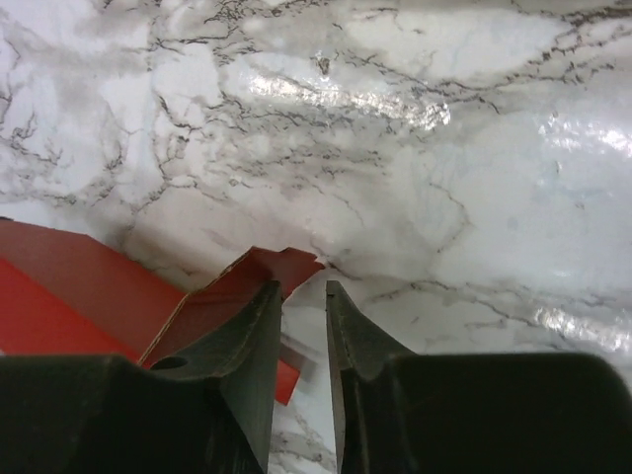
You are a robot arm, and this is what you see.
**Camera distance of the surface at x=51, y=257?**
I'd estimate 0.165 m.

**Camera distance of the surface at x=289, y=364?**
I'd estimate 0.197 m.

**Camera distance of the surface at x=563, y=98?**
I'd estimate 0.132 m.

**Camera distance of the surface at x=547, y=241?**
I'd estimate 0.143 m.

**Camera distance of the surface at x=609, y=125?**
I'd estimate 0.129 m.

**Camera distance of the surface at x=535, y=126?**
I'd estimate 0.137 m.

